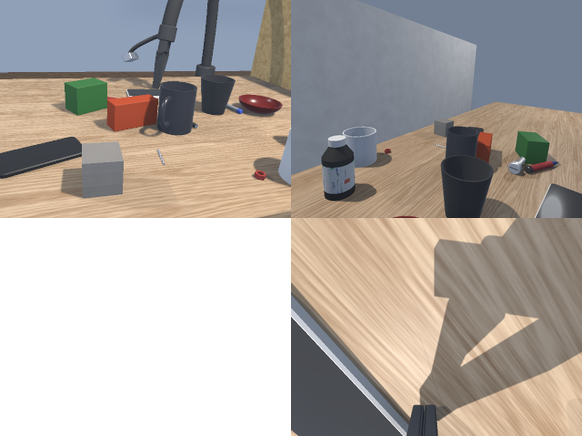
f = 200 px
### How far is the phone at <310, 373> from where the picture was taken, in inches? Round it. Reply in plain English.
From the viewpoint of this photo, the phone at <310, 373> is 4 inches away.

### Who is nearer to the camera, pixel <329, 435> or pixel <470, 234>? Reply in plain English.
Comparing how far pixel <329, 435> and pixel <470, 234> are from the camera, the nearer is pixel <470, 234>.

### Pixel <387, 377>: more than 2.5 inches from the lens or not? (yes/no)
yes

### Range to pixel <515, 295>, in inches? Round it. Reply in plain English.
Judging by eye, pixel <515, 295> is 3 inches from the camera.

